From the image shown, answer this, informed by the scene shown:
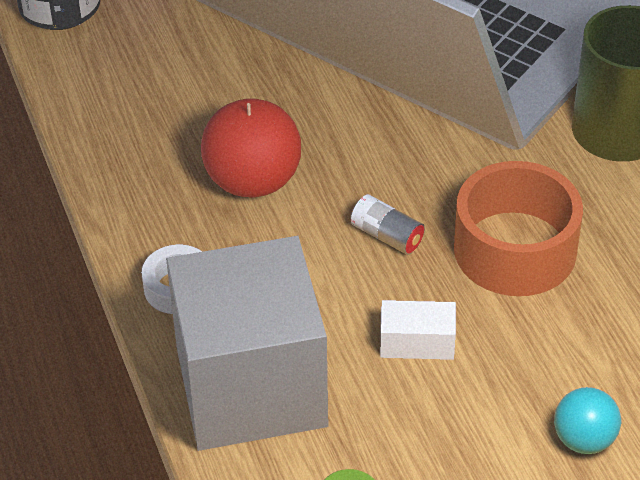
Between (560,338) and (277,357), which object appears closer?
(277,357)

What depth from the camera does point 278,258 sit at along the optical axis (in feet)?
3.761

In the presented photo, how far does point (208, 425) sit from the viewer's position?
3.752ft

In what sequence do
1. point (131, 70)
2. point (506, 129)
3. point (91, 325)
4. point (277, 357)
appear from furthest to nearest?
point (91, 325) → point (131, 70) → point (506, 129) → point (277, 357)

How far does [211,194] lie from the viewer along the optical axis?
4.346 ft

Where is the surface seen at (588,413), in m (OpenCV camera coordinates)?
(0.176, 0.114, 1.127)

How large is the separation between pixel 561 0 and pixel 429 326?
39.0cm

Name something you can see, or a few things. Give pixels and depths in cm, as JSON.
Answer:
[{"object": "block", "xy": [418, 330], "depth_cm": 119.5}]

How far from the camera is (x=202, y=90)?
4.606ft

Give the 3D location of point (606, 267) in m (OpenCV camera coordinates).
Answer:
(0.211, 0.020, 1.269)

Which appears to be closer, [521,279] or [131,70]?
[521,279]

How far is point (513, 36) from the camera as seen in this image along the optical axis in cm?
142.4

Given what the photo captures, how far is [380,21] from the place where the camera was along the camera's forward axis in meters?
1.266

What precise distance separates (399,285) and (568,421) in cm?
18.7

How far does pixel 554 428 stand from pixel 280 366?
199 millimetres

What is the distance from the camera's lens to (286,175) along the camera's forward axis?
129.3 cm

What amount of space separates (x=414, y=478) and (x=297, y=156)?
28.0cm

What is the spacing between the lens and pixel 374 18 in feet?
4.157
